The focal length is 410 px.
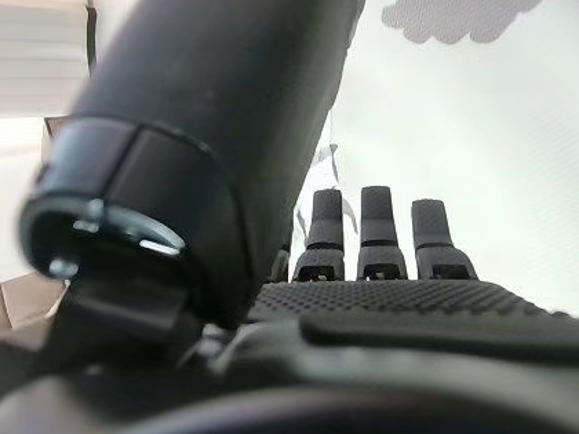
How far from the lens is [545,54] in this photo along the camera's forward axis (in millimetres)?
294

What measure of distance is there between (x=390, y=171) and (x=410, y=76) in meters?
0.09

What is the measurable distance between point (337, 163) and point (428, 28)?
0.15 metres

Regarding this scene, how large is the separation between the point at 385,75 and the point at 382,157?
0.247ft

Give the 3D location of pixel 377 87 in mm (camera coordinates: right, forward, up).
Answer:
(80, 369, 119)

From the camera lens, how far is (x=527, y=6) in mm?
302

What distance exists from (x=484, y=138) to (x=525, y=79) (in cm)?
5.3

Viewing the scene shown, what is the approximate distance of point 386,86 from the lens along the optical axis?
14.28 inches

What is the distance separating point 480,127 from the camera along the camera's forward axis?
1.027 feet

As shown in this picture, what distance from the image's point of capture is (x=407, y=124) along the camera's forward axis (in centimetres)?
35.1

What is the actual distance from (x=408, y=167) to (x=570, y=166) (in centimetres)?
11.7

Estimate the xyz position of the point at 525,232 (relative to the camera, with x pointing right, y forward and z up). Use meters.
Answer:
(0.170, 0.295, -0.011)

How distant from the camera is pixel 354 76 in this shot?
384 mm

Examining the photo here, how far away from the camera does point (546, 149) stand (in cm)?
28.9

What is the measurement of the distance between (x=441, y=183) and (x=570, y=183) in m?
0.09

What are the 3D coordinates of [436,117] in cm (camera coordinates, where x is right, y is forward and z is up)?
(12.2, 33.4, 8.2)

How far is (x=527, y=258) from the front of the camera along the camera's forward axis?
29.5cm

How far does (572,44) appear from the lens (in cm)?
28.8
